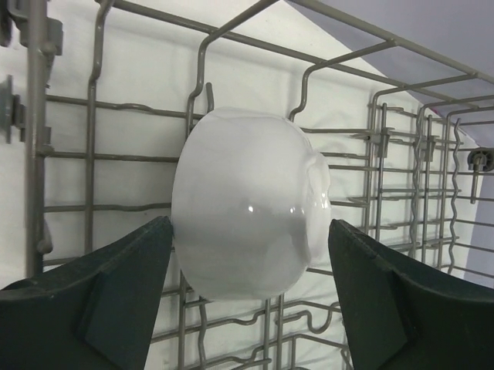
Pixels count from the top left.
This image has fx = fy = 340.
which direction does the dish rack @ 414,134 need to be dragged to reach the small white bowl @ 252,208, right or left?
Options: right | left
left
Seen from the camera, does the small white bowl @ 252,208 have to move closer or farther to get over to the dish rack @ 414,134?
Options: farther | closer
farther
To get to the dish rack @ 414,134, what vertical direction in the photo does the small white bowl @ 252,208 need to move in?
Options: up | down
up
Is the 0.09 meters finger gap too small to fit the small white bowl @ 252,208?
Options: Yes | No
No
